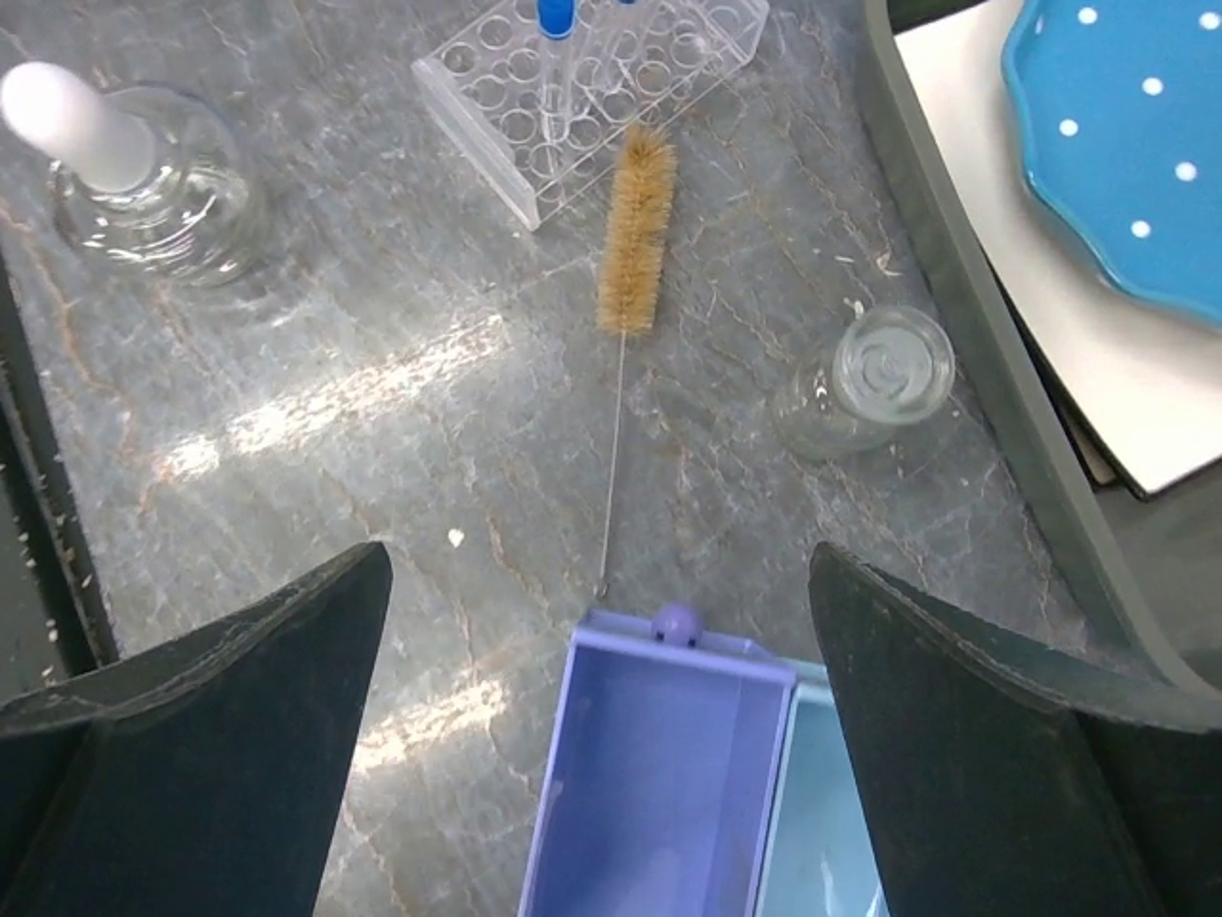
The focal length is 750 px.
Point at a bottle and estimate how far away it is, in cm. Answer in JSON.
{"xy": [155, 186], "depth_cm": 27.0}
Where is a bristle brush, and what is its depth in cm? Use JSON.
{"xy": [642, 190], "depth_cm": 31.5}
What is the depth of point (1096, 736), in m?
0.06
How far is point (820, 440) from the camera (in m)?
0.29
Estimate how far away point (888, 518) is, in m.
0.32
